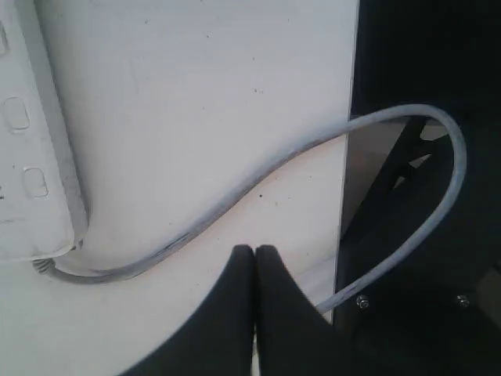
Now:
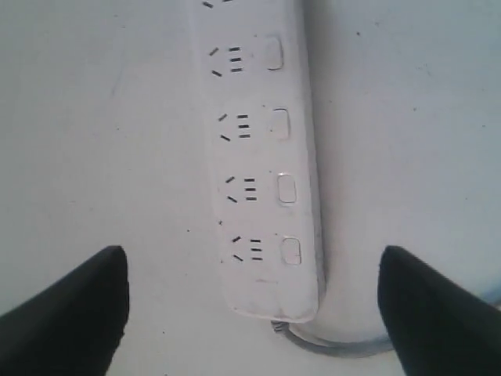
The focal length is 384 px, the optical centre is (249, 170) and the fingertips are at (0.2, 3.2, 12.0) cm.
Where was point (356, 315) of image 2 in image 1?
[124, 239]
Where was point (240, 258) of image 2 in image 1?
out of view
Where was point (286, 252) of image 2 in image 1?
[29, 184]
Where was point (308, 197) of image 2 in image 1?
[43, 121]
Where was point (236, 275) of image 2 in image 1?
out of view
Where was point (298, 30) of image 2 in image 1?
out of view
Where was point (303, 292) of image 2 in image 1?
[55, 223]
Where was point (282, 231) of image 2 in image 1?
[20, 162]
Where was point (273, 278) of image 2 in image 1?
[19, 215]
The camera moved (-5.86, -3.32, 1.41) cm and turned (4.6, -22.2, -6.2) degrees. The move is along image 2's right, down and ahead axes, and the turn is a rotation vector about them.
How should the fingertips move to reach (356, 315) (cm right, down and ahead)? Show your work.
Match in image 1: (124, 239)
Lens distortion: small
With the camera's turn undone = (124, 239) rotated by (-4.6, 22.2, 6.2) degrees = (268, 262)
Shift in x = 268 - 356 = -88 px
Pixels from centre = 268 - 249 = 19 px
Depth = (focal length * move right - pixels from centre * move ahead) / shift = (384 * (-5.86) - 19 * 1.41) / (-88) = (-2250.24 - 26.79) / (-88) = -2277.03 / (-88) = 25.9 cm
Right of the camera ~ 7.2 cm
Down from the camera ~ 9.6 cm
Offset = (right, down, depth) - fingertips = (7.2, 9.6, 25.9) - (0.2, 3.2, 12.0) = (7.0, 6.4, 13.9) cm
Would the fingertips close on that exact spot? no
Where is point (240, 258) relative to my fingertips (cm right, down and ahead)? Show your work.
Match in image 1: out of view, so can't triangulate
Depth ~ 26.0 cm
Right of the camera = (x - centre x) * depth / focal length = (240 - 249) * 26.0 / 384 = -0.6 cm
Down from the camera = (y - centre y) * depth / focal length = (258 - 170) * 26.0 / 384 = 6.0 cm
Offset = (right, down, depth) - fingertips = (-0.6, 6.0, 26.0) - (0.2, 3.2, 12.0) = (-0.8, 2.8, 14.0) cm
Would the fingertips close on that exact spot? no
